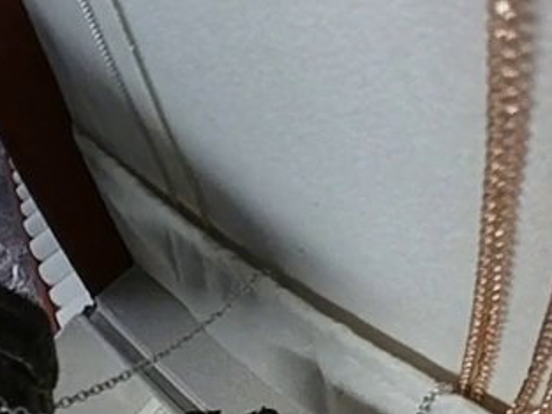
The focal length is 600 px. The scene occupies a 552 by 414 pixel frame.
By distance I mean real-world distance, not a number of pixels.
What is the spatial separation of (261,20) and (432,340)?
0.164ft

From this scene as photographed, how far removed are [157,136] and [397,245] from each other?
2.17 inches

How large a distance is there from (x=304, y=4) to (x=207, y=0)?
0.69 inches

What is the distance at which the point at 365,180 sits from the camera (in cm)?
7.2

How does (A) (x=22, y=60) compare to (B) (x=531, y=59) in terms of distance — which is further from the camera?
(A) (x=22, y=60)

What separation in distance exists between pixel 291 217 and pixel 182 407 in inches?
3.22

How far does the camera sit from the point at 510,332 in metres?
0.069

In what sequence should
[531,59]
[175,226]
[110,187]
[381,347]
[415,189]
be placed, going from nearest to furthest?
[531,59], [415,189], [381,347], [175,226], [110,187]

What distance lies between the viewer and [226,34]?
7.4 cm

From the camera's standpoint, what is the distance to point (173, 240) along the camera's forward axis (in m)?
0.135

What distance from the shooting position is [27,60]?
0.438 feet

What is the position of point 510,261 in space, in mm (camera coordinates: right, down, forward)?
(25, 6, 62)

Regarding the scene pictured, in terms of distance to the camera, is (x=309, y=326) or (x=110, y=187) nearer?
(x=309, y=326)

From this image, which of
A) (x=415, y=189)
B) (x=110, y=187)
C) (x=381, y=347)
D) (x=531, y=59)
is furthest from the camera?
(x=110, y=187)

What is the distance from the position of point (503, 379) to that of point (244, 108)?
0.052m

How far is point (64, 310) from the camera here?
0.236 m

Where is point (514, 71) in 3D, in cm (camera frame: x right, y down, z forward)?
(2.0, -1.1, 4.7)

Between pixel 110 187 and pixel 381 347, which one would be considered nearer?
pixel 381 347

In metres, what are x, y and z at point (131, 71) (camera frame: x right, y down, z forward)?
(-0.026, -0.024, 0.103)

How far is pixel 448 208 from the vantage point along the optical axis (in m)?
0.064

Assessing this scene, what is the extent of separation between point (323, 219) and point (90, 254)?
10.8cm

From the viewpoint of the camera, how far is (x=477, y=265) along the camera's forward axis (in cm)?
6.7

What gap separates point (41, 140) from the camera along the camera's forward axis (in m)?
0.145
